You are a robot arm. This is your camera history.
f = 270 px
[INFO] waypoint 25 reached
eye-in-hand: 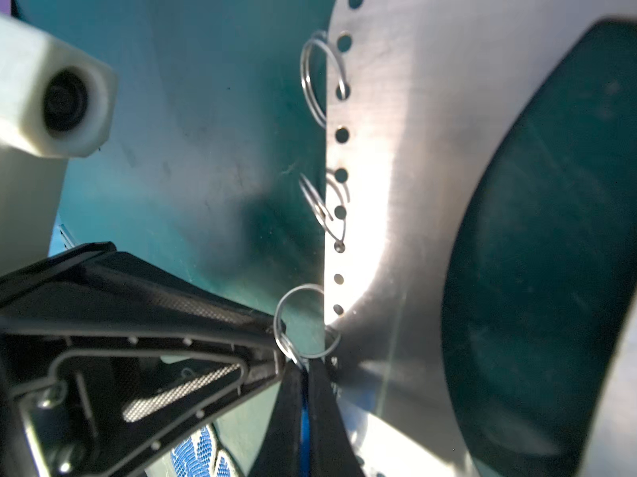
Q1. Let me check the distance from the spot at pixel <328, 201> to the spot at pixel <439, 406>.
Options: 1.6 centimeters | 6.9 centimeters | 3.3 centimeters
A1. 6.9 centimeters

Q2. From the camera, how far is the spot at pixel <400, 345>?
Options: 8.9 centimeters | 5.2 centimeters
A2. 8.9 centimeters

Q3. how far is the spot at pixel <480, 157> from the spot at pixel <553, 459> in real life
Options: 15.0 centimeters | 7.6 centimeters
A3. 7.6 centimeters

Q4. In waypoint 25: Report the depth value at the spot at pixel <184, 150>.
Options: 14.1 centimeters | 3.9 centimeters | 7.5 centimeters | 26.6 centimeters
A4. 14.1 centimeters

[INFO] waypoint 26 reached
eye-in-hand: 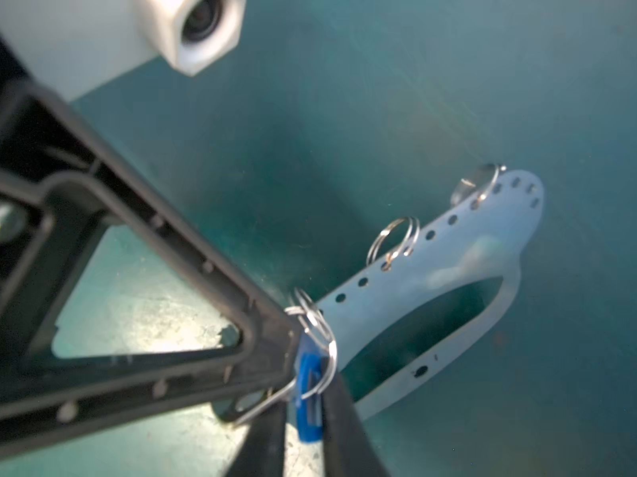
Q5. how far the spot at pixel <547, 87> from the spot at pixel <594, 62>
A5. 3.4 centimeters.

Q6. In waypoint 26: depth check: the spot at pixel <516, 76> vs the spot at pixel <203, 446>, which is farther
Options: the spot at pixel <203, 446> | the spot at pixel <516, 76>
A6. the spot at pixel <516, 76>

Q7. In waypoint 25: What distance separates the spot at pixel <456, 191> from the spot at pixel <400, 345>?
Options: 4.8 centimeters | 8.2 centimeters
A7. 4.8 centimeters

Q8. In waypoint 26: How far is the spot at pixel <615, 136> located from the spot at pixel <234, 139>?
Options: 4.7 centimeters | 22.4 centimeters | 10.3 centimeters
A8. 22.4 centimeters

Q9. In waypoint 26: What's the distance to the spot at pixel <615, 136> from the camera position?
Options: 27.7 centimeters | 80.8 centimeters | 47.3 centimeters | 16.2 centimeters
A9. 16.2 centimeters

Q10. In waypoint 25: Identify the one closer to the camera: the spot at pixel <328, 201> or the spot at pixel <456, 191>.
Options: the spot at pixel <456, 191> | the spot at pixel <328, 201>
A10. the spot at pixel <456, 191>

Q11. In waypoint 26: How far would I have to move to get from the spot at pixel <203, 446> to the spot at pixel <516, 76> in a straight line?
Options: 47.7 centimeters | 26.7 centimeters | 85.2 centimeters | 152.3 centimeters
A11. 26.7 centimeters

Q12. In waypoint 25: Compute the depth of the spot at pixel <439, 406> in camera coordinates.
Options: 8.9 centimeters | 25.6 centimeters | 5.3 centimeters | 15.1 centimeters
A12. 8.9 centimeters

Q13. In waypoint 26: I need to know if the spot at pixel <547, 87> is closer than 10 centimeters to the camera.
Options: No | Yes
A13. No

